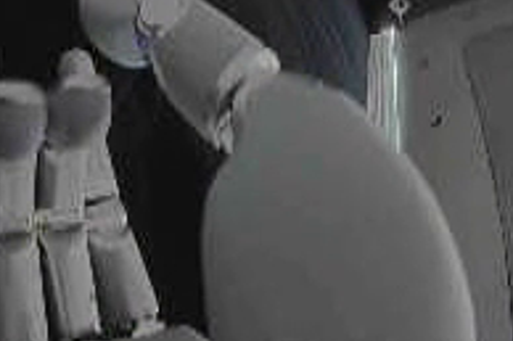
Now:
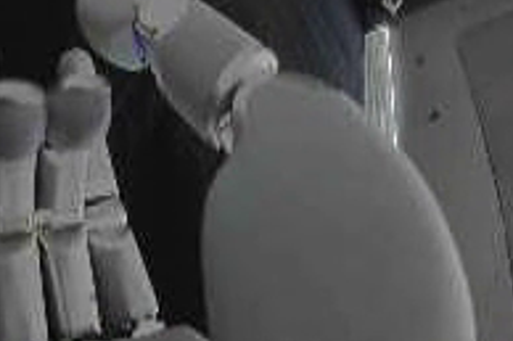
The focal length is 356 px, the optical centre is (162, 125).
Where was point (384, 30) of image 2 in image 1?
[390, 32]
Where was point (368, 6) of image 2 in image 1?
[375, 8]
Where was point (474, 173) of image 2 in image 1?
[475, 180]
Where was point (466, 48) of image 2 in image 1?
[471, 55]
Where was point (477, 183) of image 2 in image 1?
[477, 190]
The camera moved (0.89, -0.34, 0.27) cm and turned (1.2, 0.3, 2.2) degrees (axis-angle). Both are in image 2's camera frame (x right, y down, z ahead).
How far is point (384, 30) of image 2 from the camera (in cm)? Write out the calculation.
In image 1: (390, 32)
Lens distortion: too large to triangulate
Depth ≈ 299.6 cm
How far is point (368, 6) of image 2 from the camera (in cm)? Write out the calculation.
In image 1: (375, 8)
Lens distortion: too large to triangulate
Depth ≈ 304.4 cm
